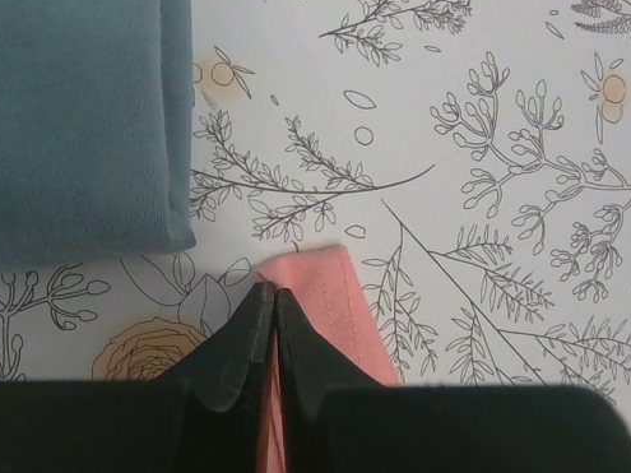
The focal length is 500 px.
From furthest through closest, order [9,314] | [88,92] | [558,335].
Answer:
[558,335] > [9,314] > [88,92]

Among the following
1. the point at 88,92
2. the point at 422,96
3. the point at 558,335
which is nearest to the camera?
the point at 88,92

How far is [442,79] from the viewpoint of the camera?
0.168 meters

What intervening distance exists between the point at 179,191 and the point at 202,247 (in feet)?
0.067

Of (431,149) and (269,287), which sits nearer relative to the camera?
(269,287)

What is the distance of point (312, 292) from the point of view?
15.6cm

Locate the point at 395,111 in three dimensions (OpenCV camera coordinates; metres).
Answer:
(0.026, -0.040, 0.164)

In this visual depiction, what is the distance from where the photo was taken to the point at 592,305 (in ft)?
0.637

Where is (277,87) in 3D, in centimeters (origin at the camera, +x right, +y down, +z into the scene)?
(-1.2, -4.5, 15.0)

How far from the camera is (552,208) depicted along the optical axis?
0.186 m

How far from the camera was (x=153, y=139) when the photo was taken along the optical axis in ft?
0.363

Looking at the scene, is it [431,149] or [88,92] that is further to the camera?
[431,149]

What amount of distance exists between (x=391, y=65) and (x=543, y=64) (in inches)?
2.32

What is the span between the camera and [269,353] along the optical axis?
0.300ft

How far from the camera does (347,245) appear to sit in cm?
16.1

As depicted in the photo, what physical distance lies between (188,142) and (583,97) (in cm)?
14.3

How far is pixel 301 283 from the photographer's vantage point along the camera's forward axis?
6.09 inches

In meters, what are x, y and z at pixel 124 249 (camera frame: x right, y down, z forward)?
(-0.048, 0.003, 0.121)

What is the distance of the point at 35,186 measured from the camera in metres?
0.105

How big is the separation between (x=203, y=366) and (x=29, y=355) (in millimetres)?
78

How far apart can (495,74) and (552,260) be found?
0.228 ft

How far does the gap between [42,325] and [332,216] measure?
0.296 ft

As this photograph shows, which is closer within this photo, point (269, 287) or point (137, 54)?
point (137, 54)
